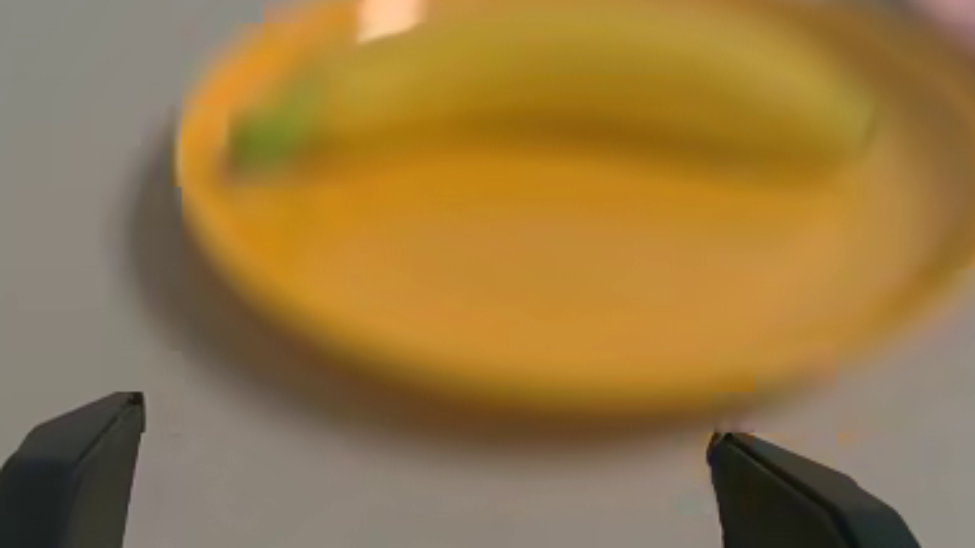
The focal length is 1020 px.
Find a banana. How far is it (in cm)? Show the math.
Position in the image: (643, 65)
Endpoints: (284, 82), (849, 75)
Apparent size = √((849 − 284)² + (82 − 75)²) = 565 px
Actual size ≈ 15.6 cm
Depth = focal length × actual size ÷ apparent size = 1020 × 15.6 ÷ 565 = 28.2 cm
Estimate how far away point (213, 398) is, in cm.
22.4
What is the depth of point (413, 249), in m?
0.252
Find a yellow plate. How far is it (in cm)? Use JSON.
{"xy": [569, 275], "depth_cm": 24.3}
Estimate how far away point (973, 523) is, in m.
0.185
